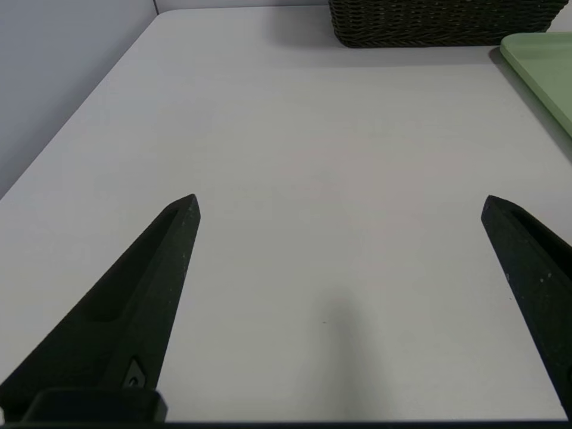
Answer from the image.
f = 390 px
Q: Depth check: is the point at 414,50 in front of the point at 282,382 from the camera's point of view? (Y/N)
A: N
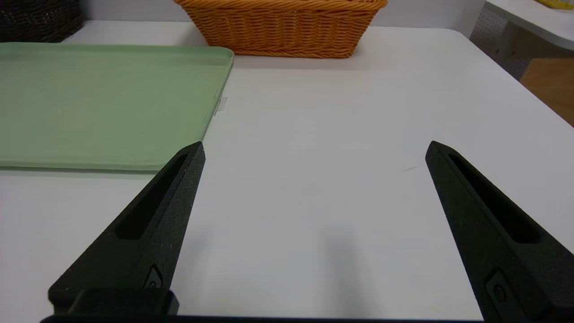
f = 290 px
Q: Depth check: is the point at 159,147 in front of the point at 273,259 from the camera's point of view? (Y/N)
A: N
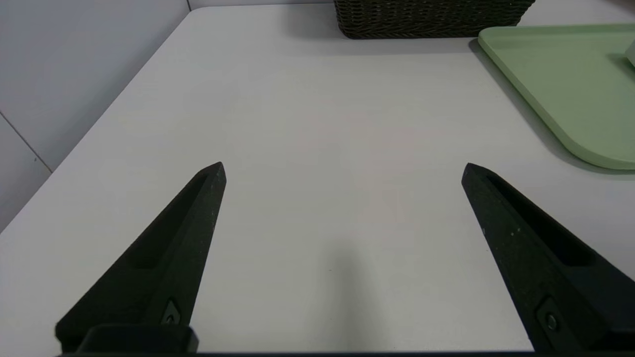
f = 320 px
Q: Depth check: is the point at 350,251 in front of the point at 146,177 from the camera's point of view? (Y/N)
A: Y
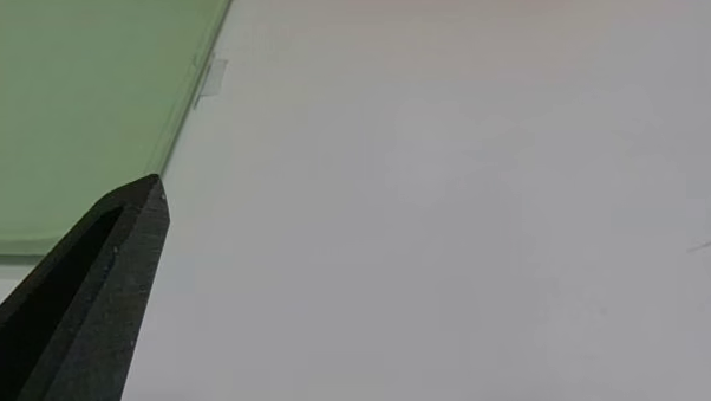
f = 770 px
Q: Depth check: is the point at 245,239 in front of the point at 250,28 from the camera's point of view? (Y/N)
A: Y
